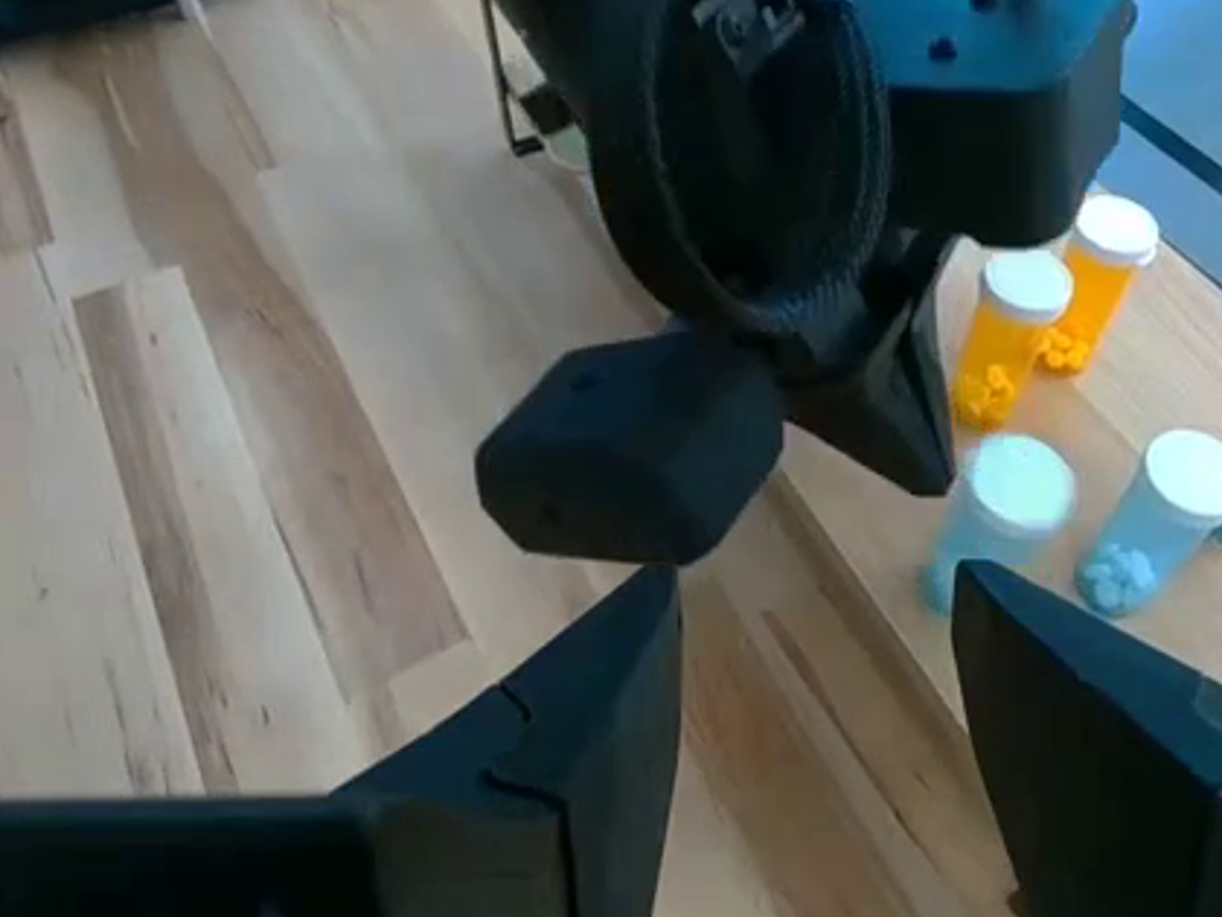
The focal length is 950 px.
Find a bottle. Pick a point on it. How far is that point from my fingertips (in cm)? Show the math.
Where the fingertips would meet: pixel (836, 598), depth ≈ 10.9 cm
Bottle: pixel (1185, 493), depth ≈ 23.6 cm
Ahead = object depth - fingertip depth = 23.6 - 10.9 = 12.7 cm
Right of the fingertips ≈ 10.0 cm
Down from the fingertips ≈ -0.4 cm
Total distance = √(ahead² + right² + down²) = √(12.7² + 10.0² + (-0.4)²) = 16.2 cm
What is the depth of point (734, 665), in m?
0.318
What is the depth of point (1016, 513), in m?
0.231
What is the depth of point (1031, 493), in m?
0.234
